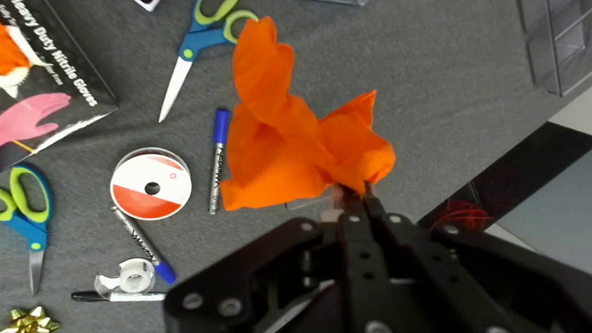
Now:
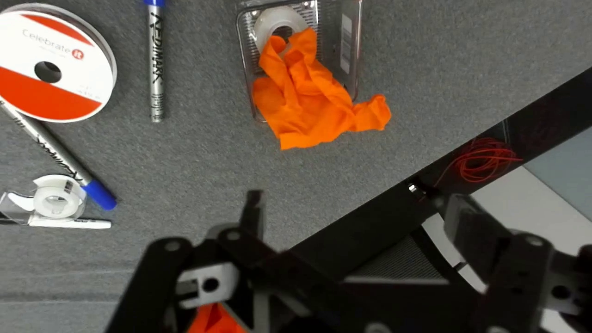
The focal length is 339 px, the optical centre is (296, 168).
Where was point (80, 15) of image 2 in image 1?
[173, 152]
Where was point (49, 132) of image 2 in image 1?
[139, 227]
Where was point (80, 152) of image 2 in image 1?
[155, 240]
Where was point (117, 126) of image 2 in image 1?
[184, 219]
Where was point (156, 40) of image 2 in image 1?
[219, 162]
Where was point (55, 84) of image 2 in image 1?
[155, 195]
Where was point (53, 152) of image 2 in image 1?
[141, 241]
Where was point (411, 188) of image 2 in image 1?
hidden
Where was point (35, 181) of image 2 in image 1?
[120, 264]
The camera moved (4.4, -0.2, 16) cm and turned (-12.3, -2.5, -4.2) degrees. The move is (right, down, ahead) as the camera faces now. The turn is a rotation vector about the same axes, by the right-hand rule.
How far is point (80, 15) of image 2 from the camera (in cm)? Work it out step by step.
In image 1: (173, 152)
Lens distortion: small
Without the rotation = (173, 152) rotated by (12.3, 2.5, 4.2) degrees = (190, 69)
Shift in x = 190 − 80 = 110 px
Pixels from centre = 190 − 296 = -106 px
Depth = (focal length × move right − pixels from centre × move ahead) ÷ shift = (339 × 4.4 − (-106) × 16) ÷ 110 = (1491.6 − (-1696)) ÷ 110 = 3187.6 ÷ 110 = 29.0 cm
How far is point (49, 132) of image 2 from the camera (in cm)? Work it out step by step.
In image 1: (139, 227)
Lens distortion: small
Without the rotation = (139, 227) rotated by (12.3, 2.5, 4.2) degrees = (157, 143)
Shift in x = 157 − 49 = 108 px
Pixels from centre = 157 − 296 = -139 px
Depth = (focal length × move right − pixels from centre × move ahead) ÷ shift = (339 × 4.4 − (-139) × 16) ÷ 108 = (1491.6 − (-2224)) ÷ 108 = 3715.6 ÷ 108 = 34.4 cm
